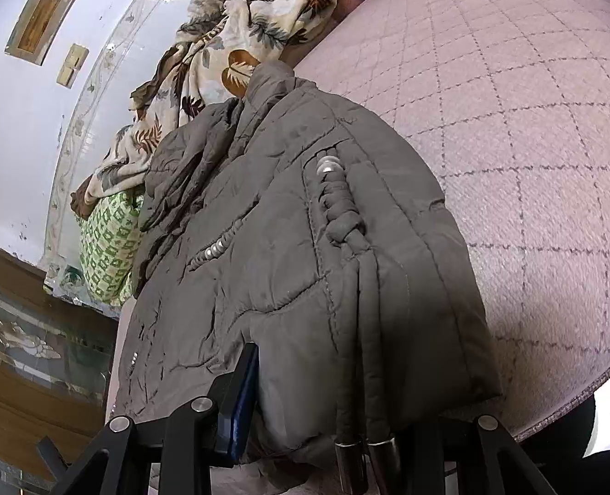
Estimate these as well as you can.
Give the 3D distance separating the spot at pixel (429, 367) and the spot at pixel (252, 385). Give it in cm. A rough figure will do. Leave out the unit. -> 6
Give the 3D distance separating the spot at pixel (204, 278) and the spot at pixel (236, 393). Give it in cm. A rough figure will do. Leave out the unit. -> 13
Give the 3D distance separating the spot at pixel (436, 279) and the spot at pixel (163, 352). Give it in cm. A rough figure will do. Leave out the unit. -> 21
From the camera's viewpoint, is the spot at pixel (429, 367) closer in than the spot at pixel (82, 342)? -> yep
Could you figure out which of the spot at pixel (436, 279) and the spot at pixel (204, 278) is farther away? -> spot at pixel (204, 278)
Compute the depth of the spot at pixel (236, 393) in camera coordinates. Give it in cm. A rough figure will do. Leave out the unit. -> 7
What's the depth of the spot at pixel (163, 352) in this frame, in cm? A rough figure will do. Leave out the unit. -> 20
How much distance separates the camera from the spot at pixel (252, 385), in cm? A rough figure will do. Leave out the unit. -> 8
